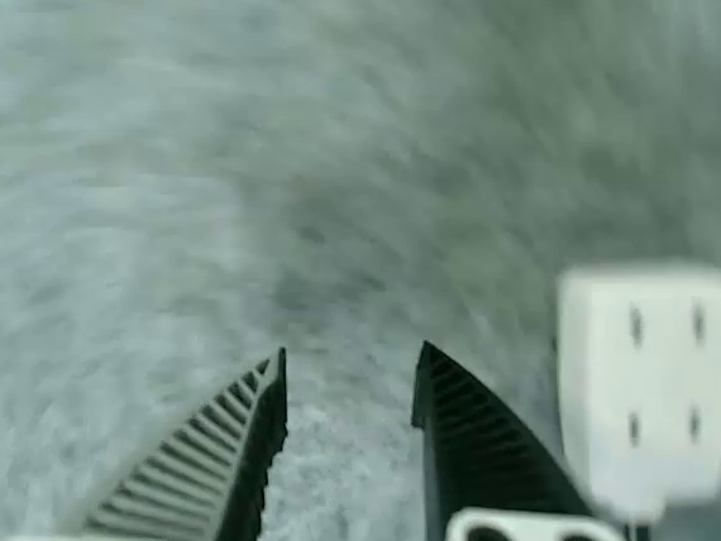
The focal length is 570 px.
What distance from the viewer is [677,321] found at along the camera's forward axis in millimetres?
114

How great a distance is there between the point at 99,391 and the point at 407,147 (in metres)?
0.094

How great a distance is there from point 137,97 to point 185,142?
0.014m

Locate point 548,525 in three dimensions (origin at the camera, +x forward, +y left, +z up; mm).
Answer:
(74, -24, -33)

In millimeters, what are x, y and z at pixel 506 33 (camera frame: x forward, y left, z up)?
(125, -31, 51)

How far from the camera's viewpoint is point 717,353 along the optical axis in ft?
0.378

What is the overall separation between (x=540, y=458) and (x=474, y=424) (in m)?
0.012

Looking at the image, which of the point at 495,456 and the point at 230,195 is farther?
the point at 230,195

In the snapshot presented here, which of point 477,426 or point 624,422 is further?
point 624,422

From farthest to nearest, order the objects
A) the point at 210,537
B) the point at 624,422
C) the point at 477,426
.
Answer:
the point at 624,422 > the point at 477,426 > the point at 210,537

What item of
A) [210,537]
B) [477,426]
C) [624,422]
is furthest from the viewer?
[624,422]

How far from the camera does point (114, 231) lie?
13.1cm

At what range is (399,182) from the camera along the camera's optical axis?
0.129 m

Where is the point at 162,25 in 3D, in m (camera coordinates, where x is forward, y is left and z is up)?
(0.125, 0.043, 0.053)

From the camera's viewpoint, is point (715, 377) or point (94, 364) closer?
point (715, 377)

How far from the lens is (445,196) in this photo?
5.12 inches

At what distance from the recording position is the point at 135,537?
0.074m

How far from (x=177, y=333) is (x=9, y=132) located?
0.193 ft

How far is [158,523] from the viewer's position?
0.077 m

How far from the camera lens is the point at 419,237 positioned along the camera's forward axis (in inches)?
5.17

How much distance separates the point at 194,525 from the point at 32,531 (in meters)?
0.097

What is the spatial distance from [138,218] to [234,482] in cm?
7.1

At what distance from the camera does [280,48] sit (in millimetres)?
125
